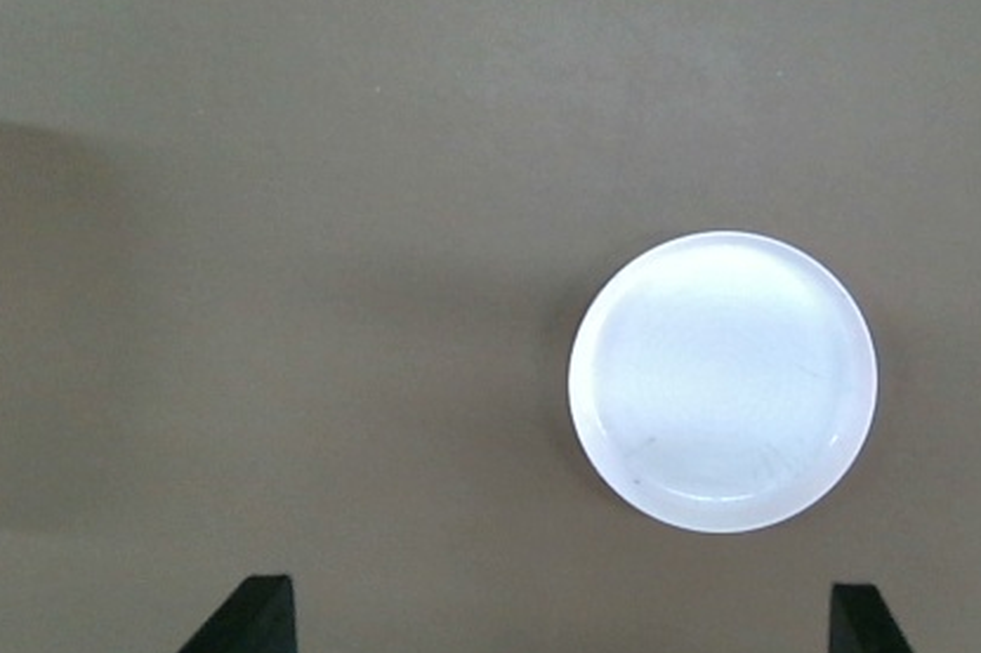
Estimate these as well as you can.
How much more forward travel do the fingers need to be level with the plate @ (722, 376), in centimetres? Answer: roughly 39.6 cm
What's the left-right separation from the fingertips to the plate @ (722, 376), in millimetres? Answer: right by 71 mm
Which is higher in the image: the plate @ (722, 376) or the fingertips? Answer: the plate @ (722, 376)
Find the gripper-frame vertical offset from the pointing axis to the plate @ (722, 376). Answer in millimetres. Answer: down by 50 mm
